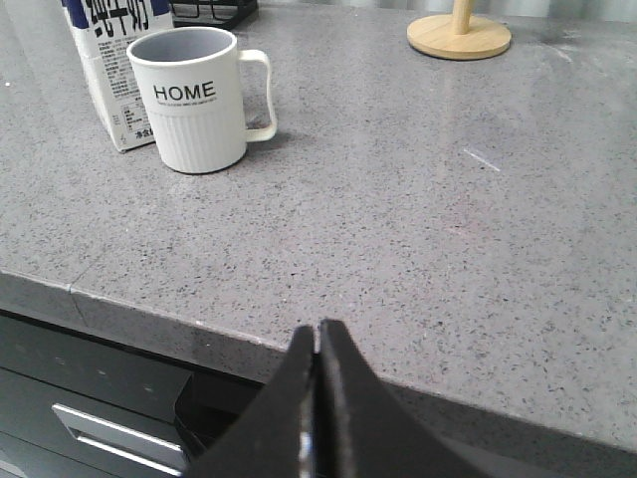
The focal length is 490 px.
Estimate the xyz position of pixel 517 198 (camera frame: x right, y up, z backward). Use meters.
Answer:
(0.151, 0.022, -0.369)

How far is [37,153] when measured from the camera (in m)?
0.447

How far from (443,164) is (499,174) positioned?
4.4 cm

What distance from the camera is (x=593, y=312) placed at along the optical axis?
0.283 m

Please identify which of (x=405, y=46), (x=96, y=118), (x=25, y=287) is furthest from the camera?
(x=405, y=46)

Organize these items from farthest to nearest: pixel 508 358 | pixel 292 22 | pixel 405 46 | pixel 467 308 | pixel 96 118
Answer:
pixel 292 22 > pixel 405 46 > pixel 96 118 > pixel 467 308 > pixel 508 358

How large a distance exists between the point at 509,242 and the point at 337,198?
12.6 cm

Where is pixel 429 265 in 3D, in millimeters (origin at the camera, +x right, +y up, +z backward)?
(74, -24, -317)

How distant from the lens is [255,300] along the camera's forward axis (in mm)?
299

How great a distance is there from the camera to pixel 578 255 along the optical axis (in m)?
0.319

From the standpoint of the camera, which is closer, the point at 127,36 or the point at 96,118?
the point at 127,36

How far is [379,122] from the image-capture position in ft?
1.535

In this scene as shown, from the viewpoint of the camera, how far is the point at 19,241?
1.152ft

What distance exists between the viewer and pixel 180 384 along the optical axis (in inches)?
15.63

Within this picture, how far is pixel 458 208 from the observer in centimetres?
36.1

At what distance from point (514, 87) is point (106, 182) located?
0.412 meters

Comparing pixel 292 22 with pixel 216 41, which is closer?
pixel 216 41

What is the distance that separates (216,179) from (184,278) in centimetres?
11.2

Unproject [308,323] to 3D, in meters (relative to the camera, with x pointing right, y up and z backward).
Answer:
(-0.004, -0.055, -0.284)

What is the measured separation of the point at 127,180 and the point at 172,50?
113 mm

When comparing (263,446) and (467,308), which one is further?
(467,308)

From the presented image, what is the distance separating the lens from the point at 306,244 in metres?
0.337
